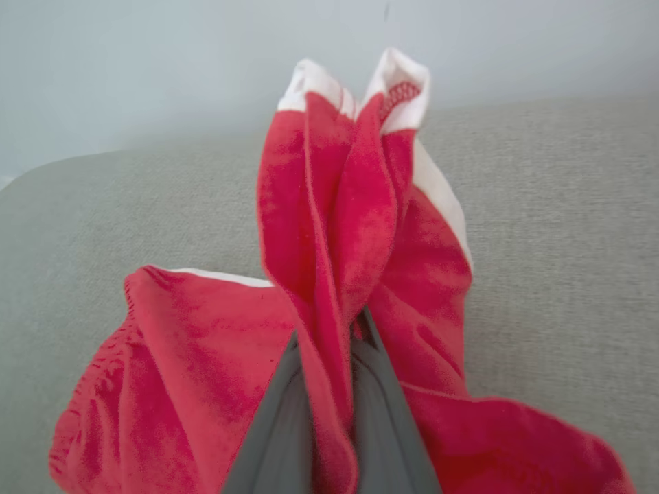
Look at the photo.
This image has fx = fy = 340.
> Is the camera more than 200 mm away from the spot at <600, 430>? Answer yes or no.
No.
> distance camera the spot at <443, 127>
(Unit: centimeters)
25.1 cm.
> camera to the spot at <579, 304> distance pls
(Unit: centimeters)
15.6 cm.
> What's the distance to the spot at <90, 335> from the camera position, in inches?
9.6 in.
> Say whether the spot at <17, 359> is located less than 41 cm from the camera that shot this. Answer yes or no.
Yes.
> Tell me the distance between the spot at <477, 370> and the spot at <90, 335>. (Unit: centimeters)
25.6 cm.
